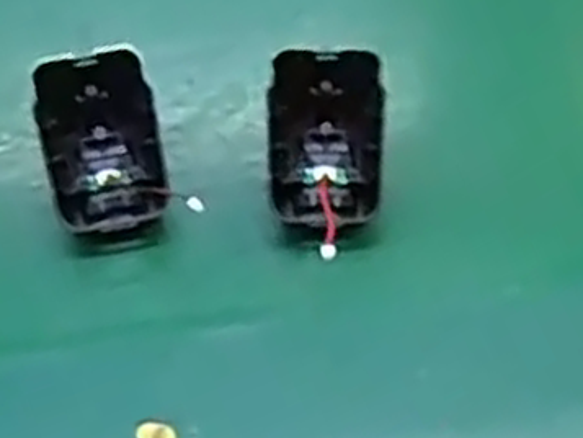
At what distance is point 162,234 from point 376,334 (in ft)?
0.307

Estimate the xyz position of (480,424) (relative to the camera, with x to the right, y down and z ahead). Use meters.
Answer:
(0.063, 0.069, 0.379)

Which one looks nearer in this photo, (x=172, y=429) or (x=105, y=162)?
(x=172, y=429)

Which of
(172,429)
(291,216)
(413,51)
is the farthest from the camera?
(413,51)

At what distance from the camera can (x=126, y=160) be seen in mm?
451

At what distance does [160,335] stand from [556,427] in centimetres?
14.0

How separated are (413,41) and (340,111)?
1.642 ft

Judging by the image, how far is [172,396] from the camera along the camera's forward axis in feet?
1.266

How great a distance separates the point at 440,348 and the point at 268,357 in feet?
0.196

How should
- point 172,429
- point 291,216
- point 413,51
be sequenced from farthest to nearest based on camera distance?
1. point 413,51
2. point 291,216
3. point 172,429

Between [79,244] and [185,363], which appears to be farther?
[79,244]

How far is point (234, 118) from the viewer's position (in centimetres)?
47.2

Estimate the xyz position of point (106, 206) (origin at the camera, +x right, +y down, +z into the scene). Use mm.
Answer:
(-70, -5, 441)

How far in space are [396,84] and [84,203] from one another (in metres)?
0.531

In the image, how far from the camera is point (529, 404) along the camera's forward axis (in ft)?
1.269

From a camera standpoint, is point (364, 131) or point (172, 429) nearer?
point (172, 429)

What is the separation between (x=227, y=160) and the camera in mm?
461

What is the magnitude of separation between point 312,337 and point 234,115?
0.116 m

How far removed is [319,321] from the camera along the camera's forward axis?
40.4 cm

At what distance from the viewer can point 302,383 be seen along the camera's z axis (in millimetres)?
389

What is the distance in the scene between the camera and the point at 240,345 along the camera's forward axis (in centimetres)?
39.9

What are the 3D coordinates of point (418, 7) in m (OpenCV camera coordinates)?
(0.102, -0.170, 0.917)

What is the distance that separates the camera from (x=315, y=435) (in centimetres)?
37.7
